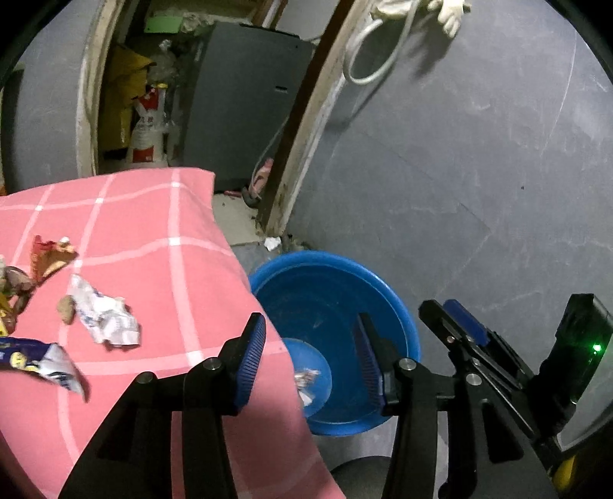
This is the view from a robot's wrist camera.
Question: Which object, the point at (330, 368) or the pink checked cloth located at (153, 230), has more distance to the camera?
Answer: The point at (330, 368).

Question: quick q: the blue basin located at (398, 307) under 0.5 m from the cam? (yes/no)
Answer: Yes.

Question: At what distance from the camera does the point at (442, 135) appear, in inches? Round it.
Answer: Approximately 20 in.

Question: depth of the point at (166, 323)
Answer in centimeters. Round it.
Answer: Approximately 13 cm.

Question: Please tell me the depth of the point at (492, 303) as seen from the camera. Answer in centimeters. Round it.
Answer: Approximately 45 cm.

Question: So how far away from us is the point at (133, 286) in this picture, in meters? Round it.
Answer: Approximately 0.14 m.

